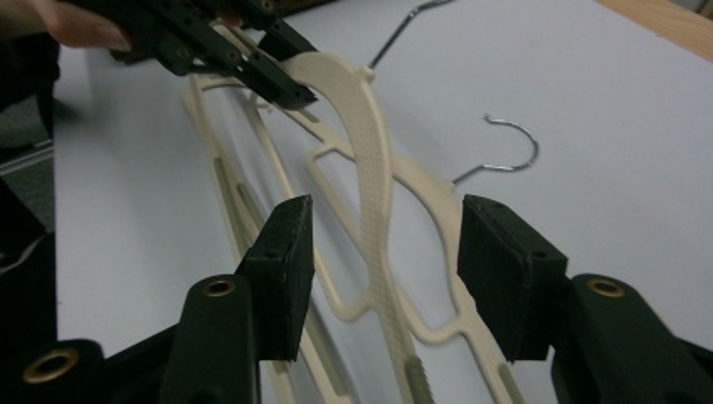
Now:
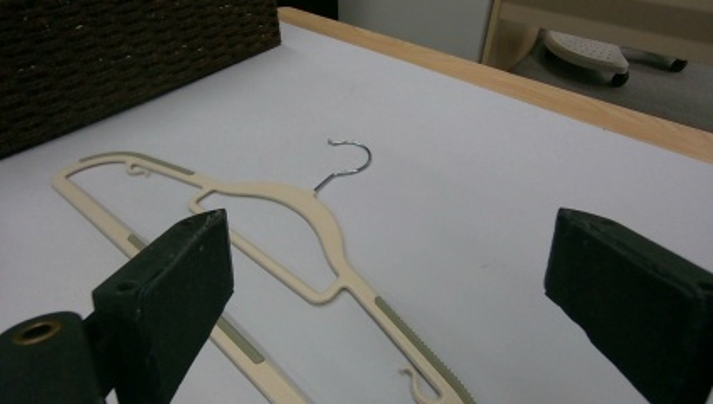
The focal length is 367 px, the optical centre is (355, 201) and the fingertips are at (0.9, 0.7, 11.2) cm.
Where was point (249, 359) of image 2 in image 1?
[333, 389]
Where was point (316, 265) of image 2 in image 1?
[435, 288]
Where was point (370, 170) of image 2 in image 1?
[531, 171]
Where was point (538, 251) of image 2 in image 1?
out of view
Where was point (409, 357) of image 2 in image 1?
out of view
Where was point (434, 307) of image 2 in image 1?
out of view
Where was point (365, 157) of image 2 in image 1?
[529, 151]
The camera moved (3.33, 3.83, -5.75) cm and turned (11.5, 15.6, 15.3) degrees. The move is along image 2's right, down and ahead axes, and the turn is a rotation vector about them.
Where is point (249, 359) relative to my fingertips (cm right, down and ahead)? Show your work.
In image 1: (333, 389)
Lens distortion: small
Corrected for the turn = (333, 389) rotated by (-11.5, -15.6, -15.3) degrees = (291, 517)
Shift in y = 517 - 359 = 158 px
Pixels from centre = 517 - 201 = 316 px
Depth = (focal length * move down - pixels from centre * move ahead) / shift = (367 * 3.83 - 316 * (-5.75)) / 158 = (1405.61 - (-1817)) / 158 = 3222.61 / 158 = 20.4 cm
Right of the camera = (x - centre x) * depth / focal length = (249 - 355) * 20.4 / 367 = -5.9 cm
Down from the camera = (y - centre y) * depth / focal length = (359 - 201) * 20.4 / 367 = 8.8 cm
From the fingertips = (right, down, depth) - fingertips = (-5.9, 8.8, 20.4) - (0.9, 0.7, 11.2) = (-6.8, 8.1, 9.2) cm
Between the fingers? no
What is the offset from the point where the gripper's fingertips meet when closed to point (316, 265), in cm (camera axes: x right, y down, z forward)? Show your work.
In image 1: (435, 288)
Lens distortion: small
Corrected for the turn = (435, 288) rotated by (-11.5, -15.6, -15.3) degrees = (367, 354)
Shift in y = 354 - 265 = 89 px
Pixels from centre = 354 - 201 = 153 px
Depth = (focal length * move down - pixels from centre * move ahead) / shift = (367 * 3.83 - 153 * (-5.75)) / 89 = (1405.61 - (-879.75)) / 89 = 2285.36 / 89 = 25.7 cm
Right of the camera = (x - centre x) * depth / focal length = (316 - 355) * 25.7 / 367 = -2.7 cm
Down from the camera = (y - centre y) * depth / focal length = (265 - 201) * 25.7 / 367 = 4.5 cm
From the fingertips = (right, down, depth) - fingertips = (-2.7, 4.5, 25.7) - (0.9, 0.7, 11.2) = (-3.6, 3.8, 14.5) cm
Between the fingers? no
